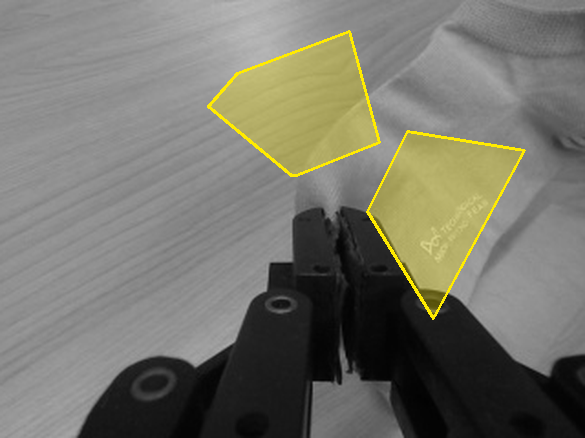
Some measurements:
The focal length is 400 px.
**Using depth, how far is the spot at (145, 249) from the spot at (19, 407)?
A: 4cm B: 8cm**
B

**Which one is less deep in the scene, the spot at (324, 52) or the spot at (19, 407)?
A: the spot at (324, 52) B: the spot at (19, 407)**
B

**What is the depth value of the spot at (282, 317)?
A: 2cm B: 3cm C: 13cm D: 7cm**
D

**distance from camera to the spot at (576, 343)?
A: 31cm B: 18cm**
B

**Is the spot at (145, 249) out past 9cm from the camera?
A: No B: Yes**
B

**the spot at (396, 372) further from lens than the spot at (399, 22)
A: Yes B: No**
B

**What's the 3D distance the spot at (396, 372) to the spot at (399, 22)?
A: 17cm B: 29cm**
B

